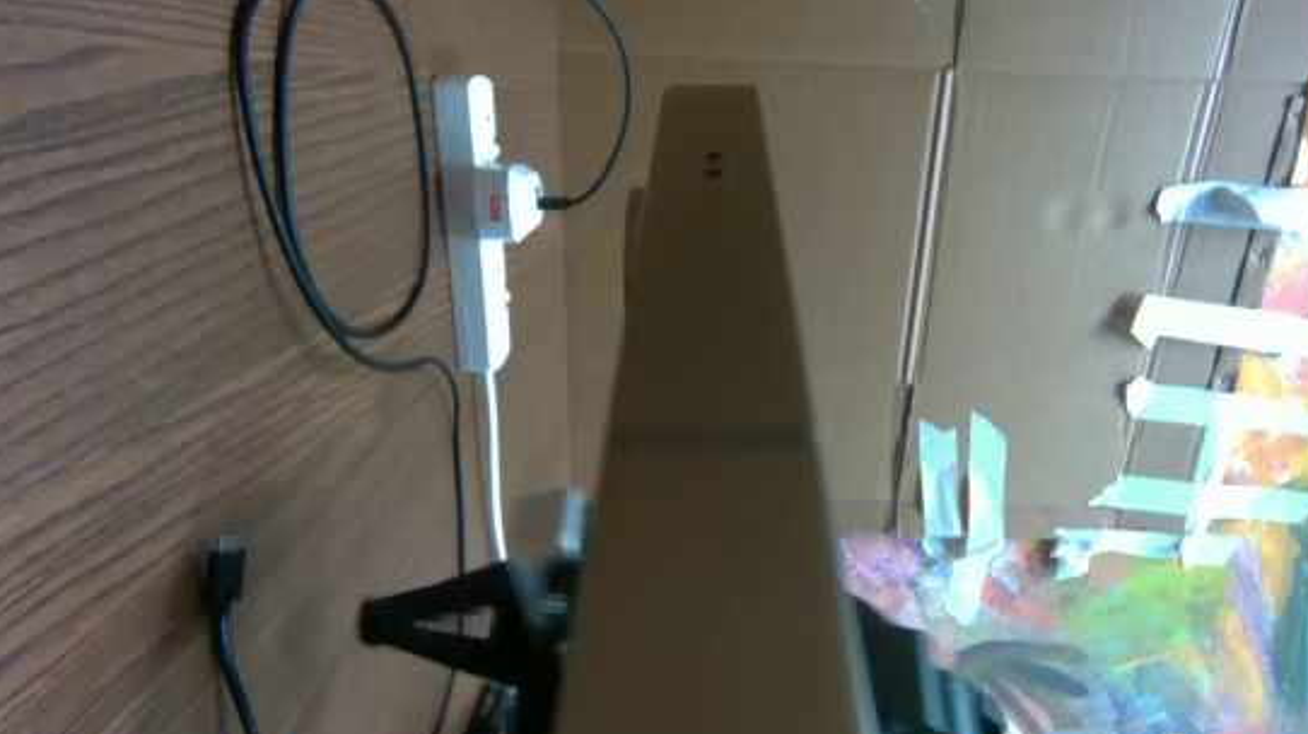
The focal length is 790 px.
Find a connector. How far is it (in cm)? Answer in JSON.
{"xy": [225, 558], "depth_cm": 30.6}
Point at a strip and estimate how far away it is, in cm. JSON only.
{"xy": [1169, 319], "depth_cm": 100.0}
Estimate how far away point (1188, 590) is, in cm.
115.5
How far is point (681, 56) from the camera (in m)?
0.893
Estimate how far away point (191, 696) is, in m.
0.291
